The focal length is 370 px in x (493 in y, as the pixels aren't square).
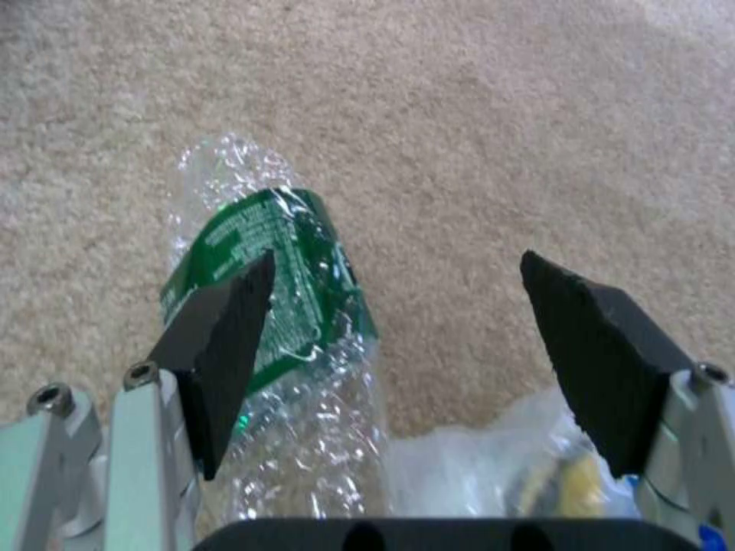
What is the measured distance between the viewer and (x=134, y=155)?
19.9 centimetres

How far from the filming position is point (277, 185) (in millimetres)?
156

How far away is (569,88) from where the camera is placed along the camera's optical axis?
1.010ft

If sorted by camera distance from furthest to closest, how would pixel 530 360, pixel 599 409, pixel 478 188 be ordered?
pixel 478 188 > pixel 530 360 > pixel 599 409

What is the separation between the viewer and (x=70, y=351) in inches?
6.10

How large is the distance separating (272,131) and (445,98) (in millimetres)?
127

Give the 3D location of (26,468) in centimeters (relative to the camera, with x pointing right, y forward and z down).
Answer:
(-5.9, 6.4, 2.5)

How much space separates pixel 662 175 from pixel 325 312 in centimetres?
29.4

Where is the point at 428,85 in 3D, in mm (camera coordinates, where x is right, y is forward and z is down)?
(44, 272, -103)

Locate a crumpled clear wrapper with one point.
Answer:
[475,467]

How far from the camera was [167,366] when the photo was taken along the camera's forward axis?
0.080 metres

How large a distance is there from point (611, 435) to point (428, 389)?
96 mm

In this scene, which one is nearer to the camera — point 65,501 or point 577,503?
point 65,501

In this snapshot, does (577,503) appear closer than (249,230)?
Yes

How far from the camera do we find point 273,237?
140 mm

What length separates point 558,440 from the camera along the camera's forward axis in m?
0.120

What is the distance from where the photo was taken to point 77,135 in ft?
0.643

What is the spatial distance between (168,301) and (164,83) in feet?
0.416

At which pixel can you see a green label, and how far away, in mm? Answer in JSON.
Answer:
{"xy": [295, 267], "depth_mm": 139}
